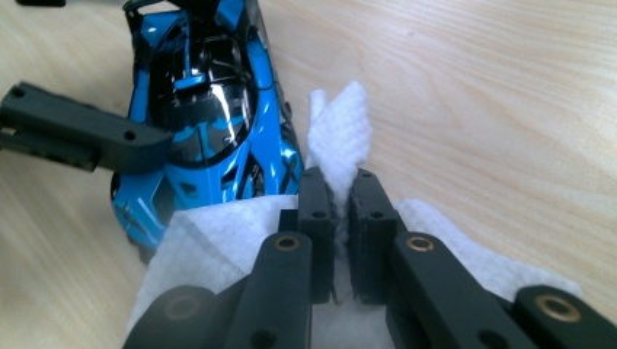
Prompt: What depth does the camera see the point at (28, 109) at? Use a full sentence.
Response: The point at (28, 109) lies at roughly 3.1 inches from the camera.

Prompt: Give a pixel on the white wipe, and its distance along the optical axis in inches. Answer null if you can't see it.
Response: (338, 146), 3.5 inches

